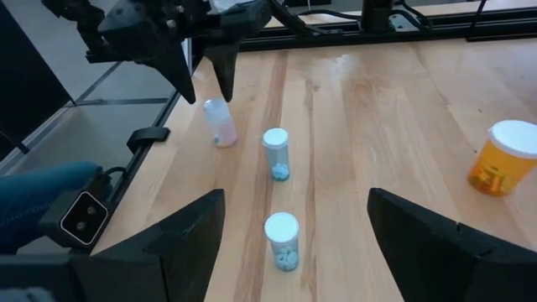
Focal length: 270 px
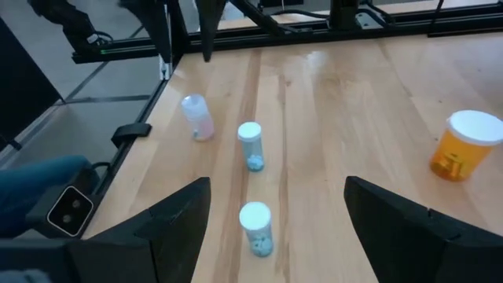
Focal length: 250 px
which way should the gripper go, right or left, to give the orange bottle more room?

left

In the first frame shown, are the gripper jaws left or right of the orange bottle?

left

